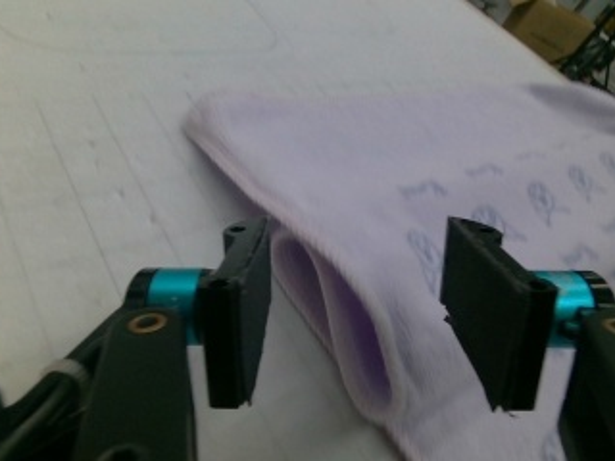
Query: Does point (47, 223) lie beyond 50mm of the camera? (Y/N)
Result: Y
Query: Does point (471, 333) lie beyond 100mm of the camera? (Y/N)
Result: N
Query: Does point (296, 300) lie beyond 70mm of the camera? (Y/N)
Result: Y
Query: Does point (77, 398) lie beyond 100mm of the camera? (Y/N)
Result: N
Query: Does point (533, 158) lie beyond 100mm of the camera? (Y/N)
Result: Y
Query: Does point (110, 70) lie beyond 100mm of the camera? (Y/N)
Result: Y
